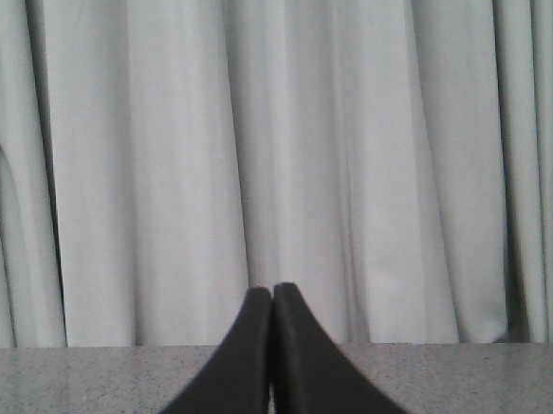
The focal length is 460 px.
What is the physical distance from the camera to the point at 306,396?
0.069m

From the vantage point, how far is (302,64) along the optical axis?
633mm

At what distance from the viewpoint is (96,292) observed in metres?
0.661

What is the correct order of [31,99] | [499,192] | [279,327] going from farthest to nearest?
[499,192]
[31,99]
[279,327]

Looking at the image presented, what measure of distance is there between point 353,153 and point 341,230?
0.114m

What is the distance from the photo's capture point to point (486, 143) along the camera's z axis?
666 mm

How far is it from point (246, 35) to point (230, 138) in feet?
0.485

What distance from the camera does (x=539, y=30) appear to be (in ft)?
2.078

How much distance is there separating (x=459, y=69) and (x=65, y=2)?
53.7cm

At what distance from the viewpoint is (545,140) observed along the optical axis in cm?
66.2

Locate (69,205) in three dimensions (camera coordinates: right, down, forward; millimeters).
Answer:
(-284, -3, 639)

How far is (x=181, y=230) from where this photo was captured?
26.64 inches

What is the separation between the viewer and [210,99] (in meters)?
0.625

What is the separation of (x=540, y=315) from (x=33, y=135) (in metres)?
0.770

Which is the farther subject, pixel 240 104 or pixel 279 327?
pixel 240 104

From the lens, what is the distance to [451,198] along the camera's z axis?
673 millimetres

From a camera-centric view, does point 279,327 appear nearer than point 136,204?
Yes

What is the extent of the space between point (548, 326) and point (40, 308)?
738mm

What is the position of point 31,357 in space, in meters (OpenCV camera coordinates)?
(-0.330, 0.203, 0.635)

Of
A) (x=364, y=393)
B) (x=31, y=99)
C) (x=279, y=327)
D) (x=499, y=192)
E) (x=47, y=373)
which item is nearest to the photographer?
(x=364, y=393)

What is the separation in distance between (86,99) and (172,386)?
38.8cm

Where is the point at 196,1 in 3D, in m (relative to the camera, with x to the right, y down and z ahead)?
(-0.105, -0.272, 0.610)
